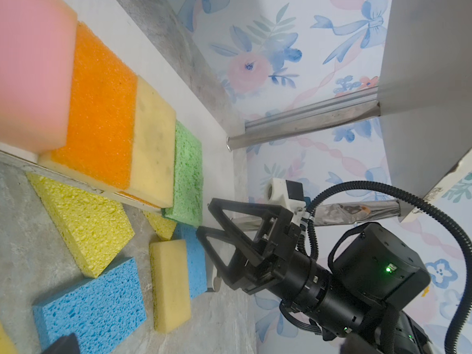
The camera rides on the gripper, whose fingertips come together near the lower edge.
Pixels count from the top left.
Q1. Tell me the sideways offset of the green sponge located at <184, 211> relative to the end effector. (Unit: cm) Use a full sentence.
A1. The TCP must translate sideways to align with the green sponge located at <184, 211>, by 3.1 centimetres left.

